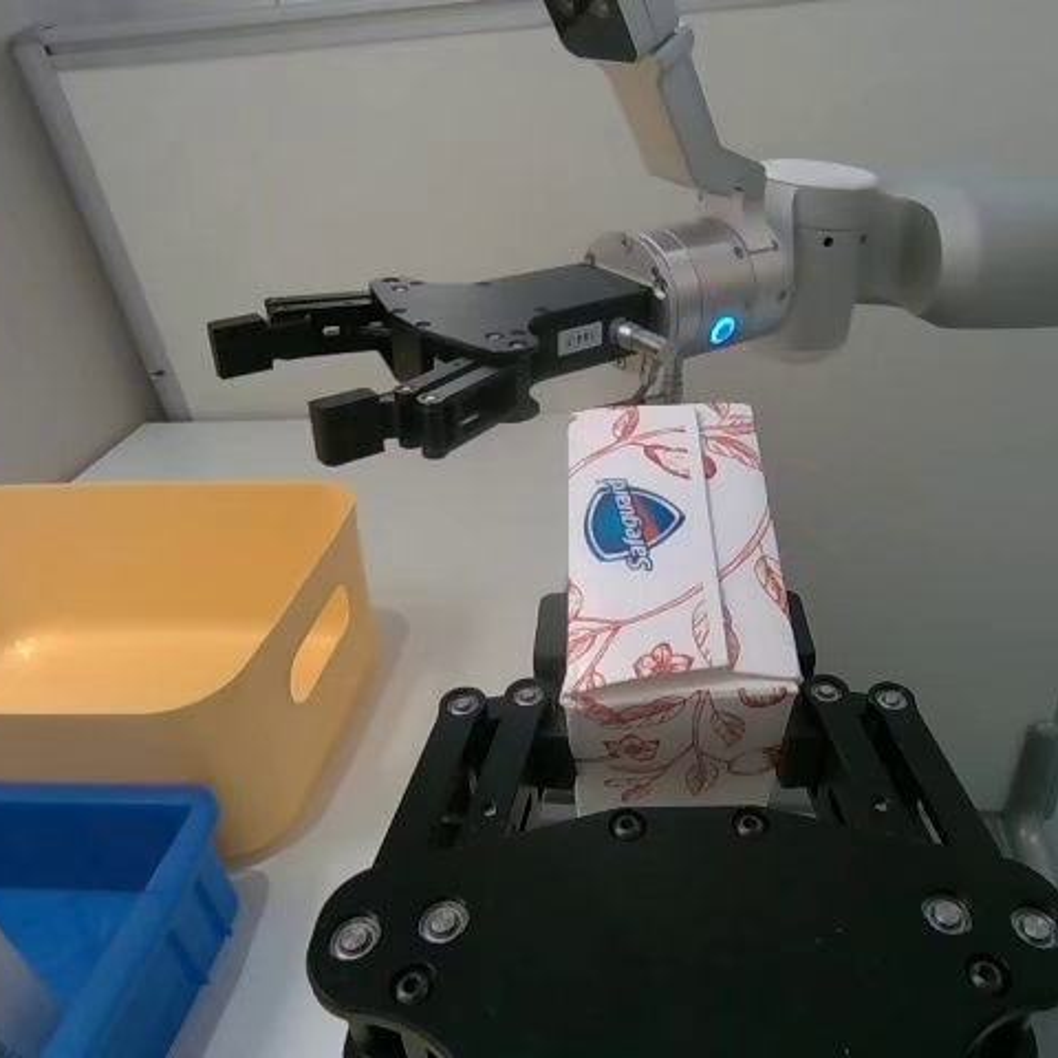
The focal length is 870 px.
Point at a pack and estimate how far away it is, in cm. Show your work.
Pixel: (675, 563)
Opposite edges: (569, 611), (785, 600)
Span in the image = √((785 - 569)² + (611 - 600)²) = 216 px
Real span ≈ 3.9 cm
Distance from the camera = focal length × real span / span in the image = 870 × 3.9 / 216 = 15.7 cm
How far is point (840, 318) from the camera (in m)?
0.406
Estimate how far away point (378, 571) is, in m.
0.671
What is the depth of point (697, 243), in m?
0.349
